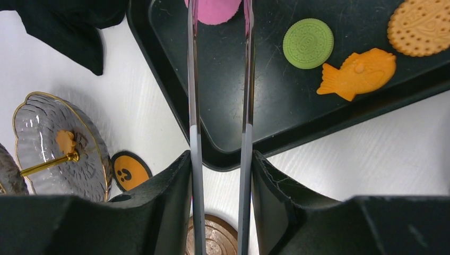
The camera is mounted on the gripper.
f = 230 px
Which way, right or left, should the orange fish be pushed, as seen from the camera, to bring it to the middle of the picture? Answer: left
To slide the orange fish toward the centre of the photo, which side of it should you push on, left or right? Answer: right
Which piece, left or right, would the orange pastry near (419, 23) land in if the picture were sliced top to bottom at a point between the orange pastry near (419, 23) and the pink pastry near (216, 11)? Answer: right
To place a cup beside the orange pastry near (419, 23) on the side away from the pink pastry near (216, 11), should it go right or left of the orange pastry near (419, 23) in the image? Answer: right
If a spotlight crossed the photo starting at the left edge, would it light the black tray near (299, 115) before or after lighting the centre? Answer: after
